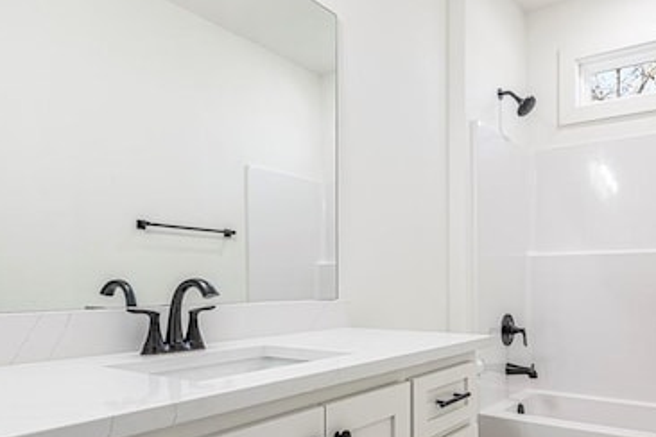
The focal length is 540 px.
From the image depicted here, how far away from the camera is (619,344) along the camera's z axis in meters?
2.66

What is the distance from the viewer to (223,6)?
5.21 ft

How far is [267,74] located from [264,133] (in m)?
0.18

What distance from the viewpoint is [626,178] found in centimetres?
280

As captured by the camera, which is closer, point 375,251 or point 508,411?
point 375,251

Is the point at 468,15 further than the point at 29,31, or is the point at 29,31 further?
the point at 468,15

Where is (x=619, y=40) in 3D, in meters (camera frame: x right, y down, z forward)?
(1.58, -0.95, 2.92)

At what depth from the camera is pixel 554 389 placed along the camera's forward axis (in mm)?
2823

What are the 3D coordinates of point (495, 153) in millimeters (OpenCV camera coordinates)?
(834, -316, 2669)

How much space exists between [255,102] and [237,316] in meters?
0.62

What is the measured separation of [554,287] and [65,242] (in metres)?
2.53

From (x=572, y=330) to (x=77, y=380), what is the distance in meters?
2.62

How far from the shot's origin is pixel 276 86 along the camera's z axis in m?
1.72

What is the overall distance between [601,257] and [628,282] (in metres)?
0.19

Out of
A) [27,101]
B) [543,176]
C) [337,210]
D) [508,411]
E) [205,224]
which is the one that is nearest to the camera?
[27,101]

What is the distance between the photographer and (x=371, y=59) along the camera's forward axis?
2072mm

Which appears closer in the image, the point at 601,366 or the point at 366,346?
the point at 366,346

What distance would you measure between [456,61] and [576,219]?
115 centimetres

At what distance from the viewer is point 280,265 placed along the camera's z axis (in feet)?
5.39

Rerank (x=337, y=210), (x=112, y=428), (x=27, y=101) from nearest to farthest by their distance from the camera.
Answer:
(x=112, y=428) → (x=27, y=101) → (x=337, y=210)

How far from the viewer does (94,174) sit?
126 cm

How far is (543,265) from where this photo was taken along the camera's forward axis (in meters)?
2.98

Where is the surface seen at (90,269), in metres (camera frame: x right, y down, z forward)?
(-0.51, 0.12, 1.22)
